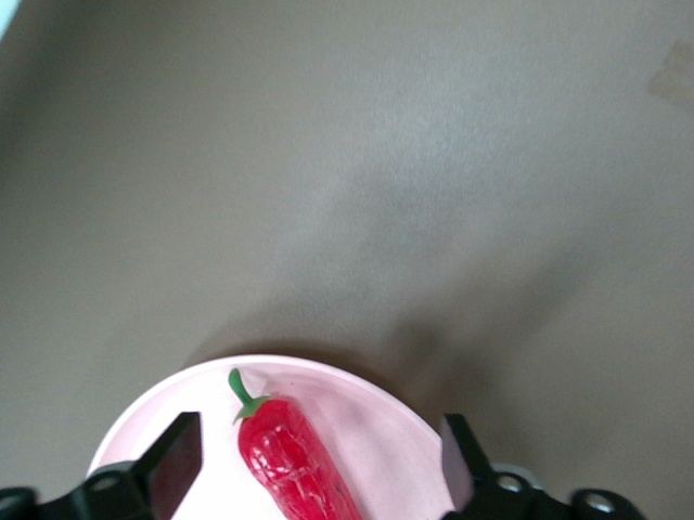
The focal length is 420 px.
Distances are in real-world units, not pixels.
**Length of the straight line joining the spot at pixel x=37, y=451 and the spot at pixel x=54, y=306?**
86 millimeters

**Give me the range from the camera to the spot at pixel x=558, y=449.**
191 millimeters

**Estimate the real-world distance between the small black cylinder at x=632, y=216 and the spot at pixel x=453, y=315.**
I can't see the small black cylinder here.

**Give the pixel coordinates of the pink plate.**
x=392, y=418

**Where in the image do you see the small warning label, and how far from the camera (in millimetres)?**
There isn't a small warning label in this view.

